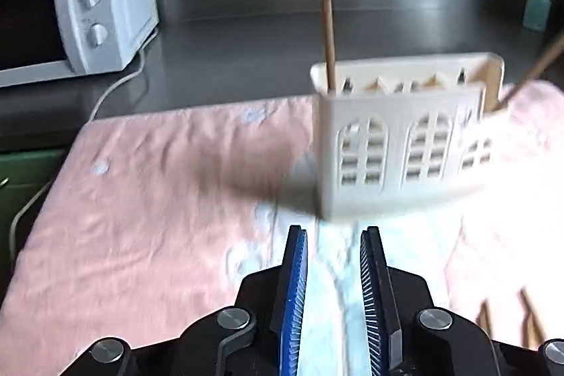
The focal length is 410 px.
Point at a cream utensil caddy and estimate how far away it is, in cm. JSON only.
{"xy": [401, 134], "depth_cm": 36.0}
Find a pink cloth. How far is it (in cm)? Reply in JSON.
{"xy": [143, 211], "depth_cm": 40.8}
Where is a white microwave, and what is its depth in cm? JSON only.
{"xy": [53, 24], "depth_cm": 63.9}
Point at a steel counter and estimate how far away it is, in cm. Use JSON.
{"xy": [397, 17], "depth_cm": 104.1}
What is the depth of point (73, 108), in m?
0.632
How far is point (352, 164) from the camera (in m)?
0.373
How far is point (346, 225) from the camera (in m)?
0.404
